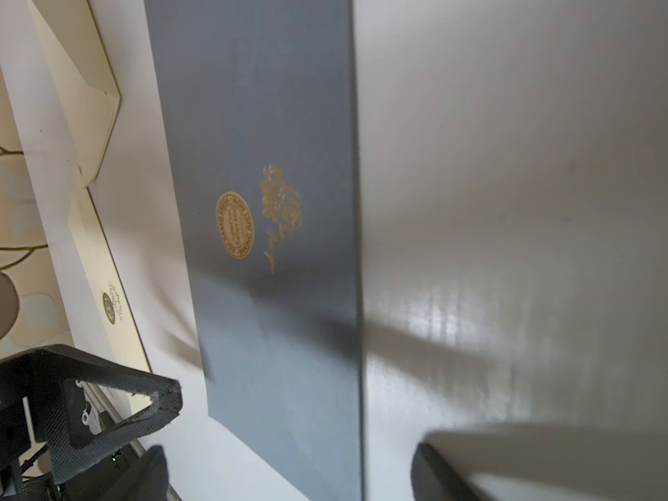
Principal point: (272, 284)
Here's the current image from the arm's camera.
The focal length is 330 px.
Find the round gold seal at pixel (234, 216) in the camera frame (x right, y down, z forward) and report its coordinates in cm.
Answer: (-2.1, -2.4, 13.7)
